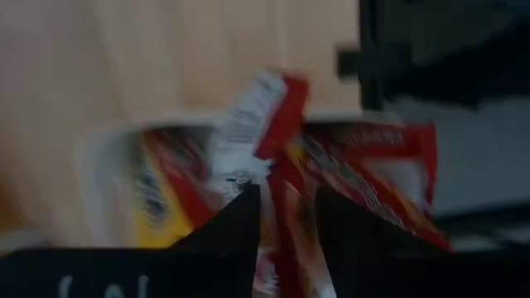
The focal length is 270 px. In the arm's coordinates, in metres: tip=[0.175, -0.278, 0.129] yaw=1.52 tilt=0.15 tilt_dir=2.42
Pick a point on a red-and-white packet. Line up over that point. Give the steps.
Red-and-white packet: at (278, 115)
Where the gripper would land: (284, 182)
Error right in the picture ≈ 0.001 m
Error up in the picture ≈ 0.029 m
Picture right, in the arm's axes = (cos(yaw), sin(yaw)) = (cos(1.52), sin(1.52)) = (0.051, 0.999)
Picture up, in the arm's axes = (-sin(yaw), cos(yaw)) = (-0.999, 0.051)
Move = error right × picture right + error up × picture up = 0.001 × (0.051, 0.999) + 0.029 × (-0.999, 0.051) = (-0.029, 0.002) m
New position = tip + move = (0.175, -0.278) + (-0.029, 0.002) = (0.146, -0.276) m
Length of the move = √((-0.029)² + 0.002²) = 0.029 m
Already lined up (within 0.02 m)? 0.029 ≥ 0.02, so no
